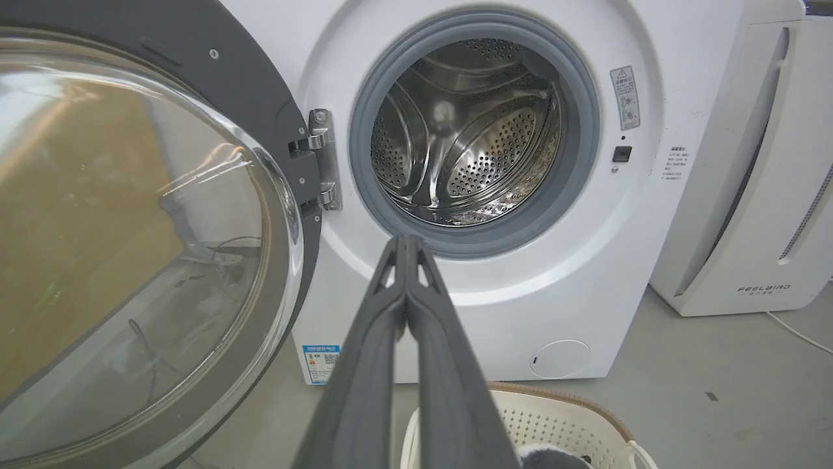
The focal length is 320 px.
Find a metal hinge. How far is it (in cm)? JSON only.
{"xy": [319, 142], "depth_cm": 39.7}
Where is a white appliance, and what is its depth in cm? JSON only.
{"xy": [744, 262], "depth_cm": 68.7}
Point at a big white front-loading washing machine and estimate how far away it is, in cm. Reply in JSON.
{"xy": [498, 141], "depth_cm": 77.5}
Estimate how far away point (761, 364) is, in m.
0.654
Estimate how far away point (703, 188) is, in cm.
69.9
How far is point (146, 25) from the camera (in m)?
0.215
